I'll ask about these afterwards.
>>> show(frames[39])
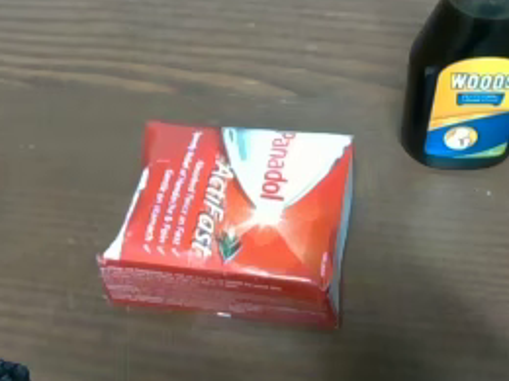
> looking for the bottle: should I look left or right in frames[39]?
right
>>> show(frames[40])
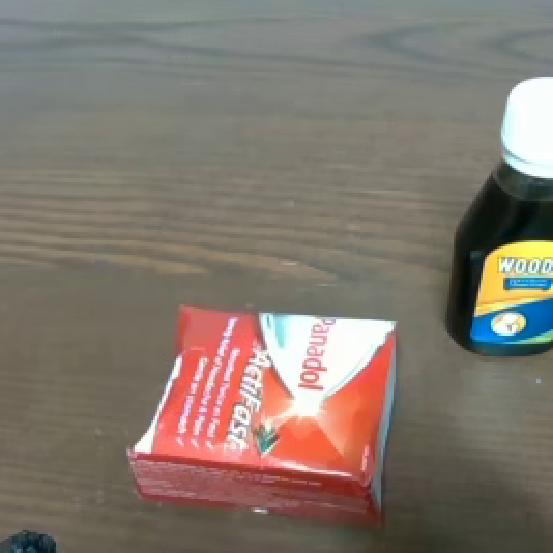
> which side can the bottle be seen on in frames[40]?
right
